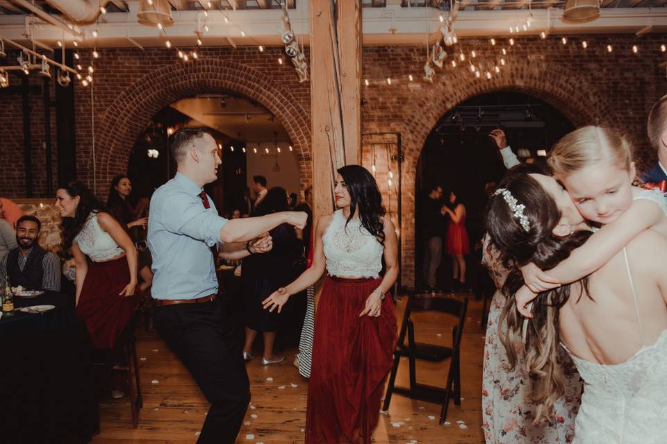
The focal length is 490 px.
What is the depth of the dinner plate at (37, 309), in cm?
290.2
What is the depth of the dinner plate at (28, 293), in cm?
343.0
